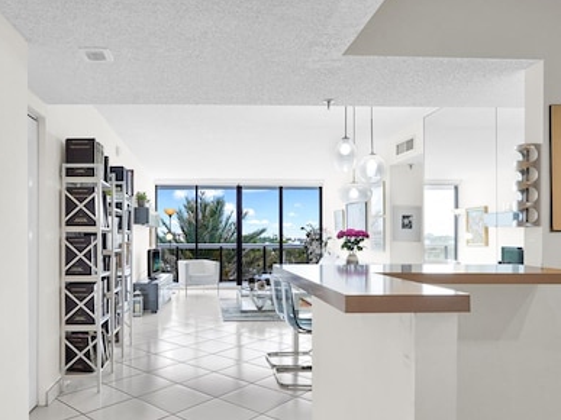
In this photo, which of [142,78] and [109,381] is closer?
[142,78]

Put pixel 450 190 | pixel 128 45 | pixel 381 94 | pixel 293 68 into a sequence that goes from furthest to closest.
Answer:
pixel 450 190 > pixel 381 94 > pixel 293 68 > pixel 128 45

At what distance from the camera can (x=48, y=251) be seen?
3.25m

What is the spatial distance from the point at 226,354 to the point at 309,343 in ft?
3.79

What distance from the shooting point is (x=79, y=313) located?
3519 mm

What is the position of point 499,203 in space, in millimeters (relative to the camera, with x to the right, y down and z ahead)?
(2760, -67, 6324)

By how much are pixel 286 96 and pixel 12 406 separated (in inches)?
102

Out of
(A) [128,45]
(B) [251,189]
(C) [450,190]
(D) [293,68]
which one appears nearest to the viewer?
(A) [128,45]

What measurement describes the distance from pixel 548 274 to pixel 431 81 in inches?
54.3

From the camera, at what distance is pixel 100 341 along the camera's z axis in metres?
3.42

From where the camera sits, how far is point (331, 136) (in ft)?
22.8

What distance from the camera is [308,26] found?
2.24 m

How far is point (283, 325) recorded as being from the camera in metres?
6.38

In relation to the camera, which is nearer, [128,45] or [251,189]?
[128,45]

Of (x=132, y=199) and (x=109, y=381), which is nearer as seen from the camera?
(x=109, y=381)

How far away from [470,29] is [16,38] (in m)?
2.45

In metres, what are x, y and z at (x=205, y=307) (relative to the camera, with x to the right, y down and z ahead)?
(-1.35, 1.73, 7.80)

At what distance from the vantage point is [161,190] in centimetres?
1100

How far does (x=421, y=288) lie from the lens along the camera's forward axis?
5.26 ft

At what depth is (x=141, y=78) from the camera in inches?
112

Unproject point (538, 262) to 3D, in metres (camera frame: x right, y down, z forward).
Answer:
(1.48, 0.32, 2.88)

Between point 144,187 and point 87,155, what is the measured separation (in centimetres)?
565

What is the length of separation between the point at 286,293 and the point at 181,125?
3041 millimetres
